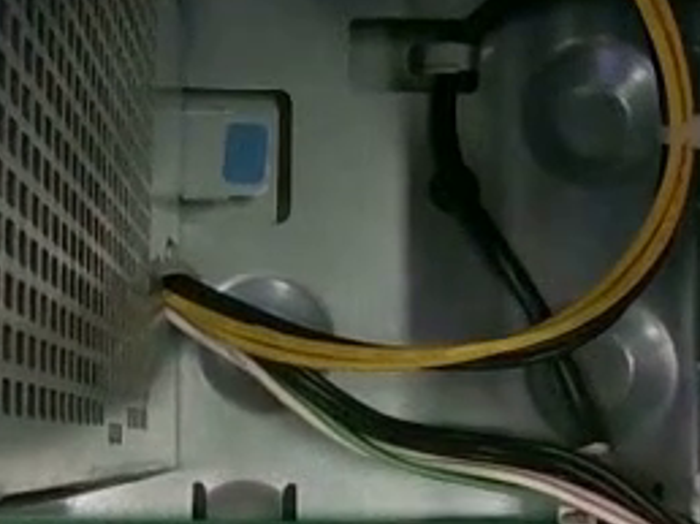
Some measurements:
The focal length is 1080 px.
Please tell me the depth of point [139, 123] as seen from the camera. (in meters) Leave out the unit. 0.160
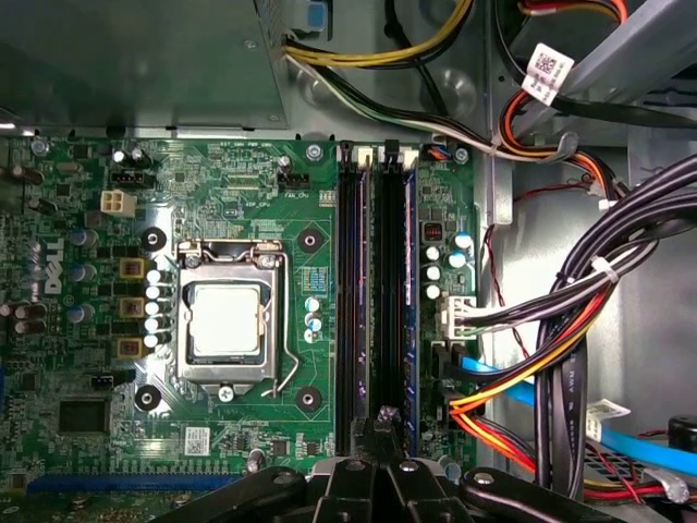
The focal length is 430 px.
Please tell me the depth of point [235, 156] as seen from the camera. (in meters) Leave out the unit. 0.212
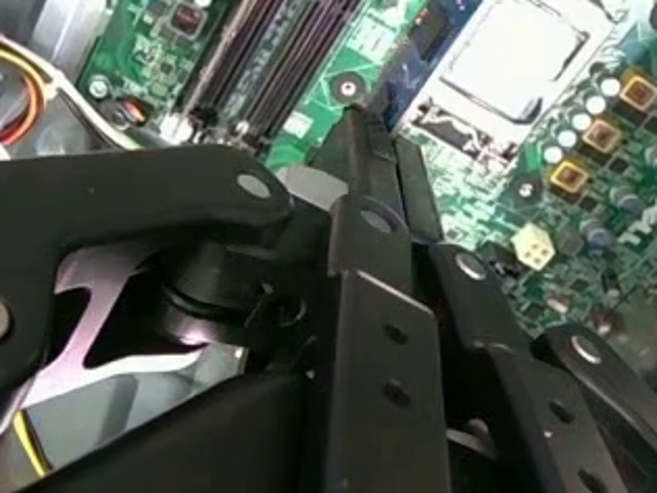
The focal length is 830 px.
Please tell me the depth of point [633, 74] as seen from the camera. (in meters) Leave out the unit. 0.273
